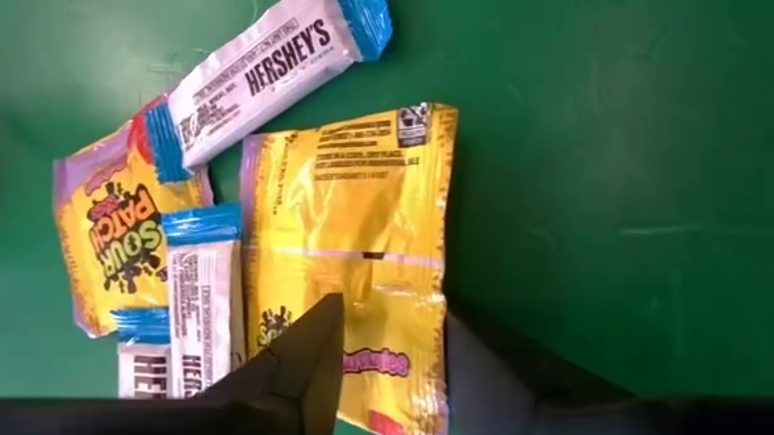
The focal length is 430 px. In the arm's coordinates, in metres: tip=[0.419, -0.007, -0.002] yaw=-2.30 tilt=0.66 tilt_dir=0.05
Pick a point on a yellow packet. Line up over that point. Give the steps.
Yellow packet: pixel (343, 216)
Going straight down, the gripper lands at: (395, 315)
Offset right in the image ~ -0.008 m
Offset up in the image ~ 0.024 m
Image right, in the arm's axes = (cos(yaw), sin(yaw)) = (cos(-2.30), sin(-2.30)) = (-0.666, -0.746)
Image up, in the arm's axes = (-sin(yaw), cos(yaw)) = (0.746, -0.666)
Move = offset right * image right + offset up * image up = -0.008 * (-0.666, -0.746) + 0.024 * (0.746, -0.666) = (0.023, -0.010) m
Goal = tip + move = (0.419, -0.007) + (0.023, -0.010) = (0.442, -0.017) m
Distance to move = sqrt(0.023**2 + (-0.010)**2) = 0.025 m
Lined up before the move (within 0.02 m)? 0.025 >= 0.02, so no
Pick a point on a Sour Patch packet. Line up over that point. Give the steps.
Sour Patch packet: pixel (111, 243)
Going straight down, the gripper lands at: (395, 315)
Offset right in the image ~ -0.104 m
Offset up in the image ~ 0.021 m
Image right, in the arm's axes = (cos(yaw), sin(yaw)) = (cos(-2.30), sin(-2.30)) = (-0.666, -0.746)
Image up, in the arm's axes = (-sin(yaw), cos(yaw)) = (0.746, -0.666)
Move = offset right * image right + offset up * image up = -0.104 * (-0.666, -0.746) + 0.021 * (0.746, -0.666) = (0.085, 0.064) m
Goal = tip + move = (0.419, -0.007) + (0.085, 0.064) = (0.504, 0.057) m
Distance to move = sqrt(0.085**2 + 0.064**2) = 0.106 m
Lined up before the move (within 0.02 m)? 0.106 >= 0.02, so no
